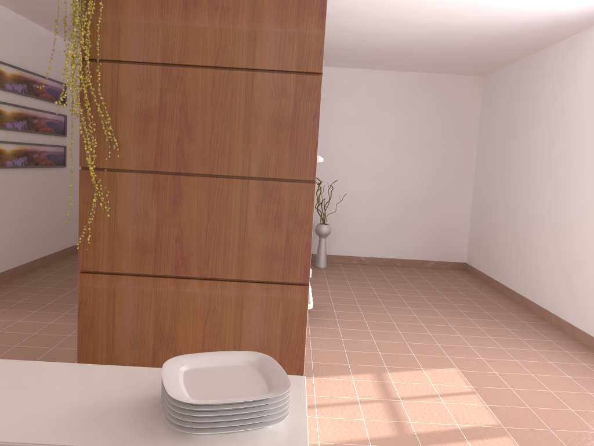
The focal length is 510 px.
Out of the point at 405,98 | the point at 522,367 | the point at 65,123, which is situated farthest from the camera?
the point at 405,98

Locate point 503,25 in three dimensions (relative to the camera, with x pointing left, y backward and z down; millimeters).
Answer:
(-1711, -4267, -1634)

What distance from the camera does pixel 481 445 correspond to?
2.43 meters

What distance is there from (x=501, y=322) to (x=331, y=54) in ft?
10.9

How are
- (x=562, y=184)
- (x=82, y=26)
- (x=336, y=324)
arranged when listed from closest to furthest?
(x=82, y=26) → (x=336, y=324) → (x=562, y=184)

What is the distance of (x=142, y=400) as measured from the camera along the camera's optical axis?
984 millimetres

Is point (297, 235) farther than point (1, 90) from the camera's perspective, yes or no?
No

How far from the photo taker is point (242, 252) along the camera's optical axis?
199 cm

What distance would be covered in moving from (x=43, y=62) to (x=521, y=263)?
5.31m

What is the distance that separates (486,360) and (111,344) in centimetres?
258

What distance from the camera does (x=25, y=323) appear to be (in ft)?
12.3

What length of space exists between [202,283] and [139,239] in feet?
0.96

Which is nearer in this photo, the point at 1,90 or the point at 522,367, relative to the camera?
the point at 522,367

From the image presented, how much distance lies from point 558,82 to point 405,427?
3.58 m

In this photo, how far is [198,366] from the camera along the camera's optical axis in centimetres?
102

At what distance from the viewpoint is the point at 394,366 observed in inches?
131

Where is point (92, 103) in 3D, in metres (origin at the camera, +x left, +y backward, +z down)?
(0.76, -1.92, -0.45)

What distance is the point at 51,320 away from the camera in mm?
3835

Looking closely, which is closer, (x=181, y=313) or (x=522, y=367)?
(x=181, y=313)

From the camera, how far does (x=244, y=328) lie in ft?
6.64

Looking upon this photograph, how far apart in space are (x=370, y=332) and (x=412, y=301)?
3.87 ft

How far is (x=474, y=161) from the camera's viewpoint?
664 cm

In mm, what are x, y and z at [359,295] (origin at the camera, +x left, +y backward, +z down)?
(-628, -5131, 720)
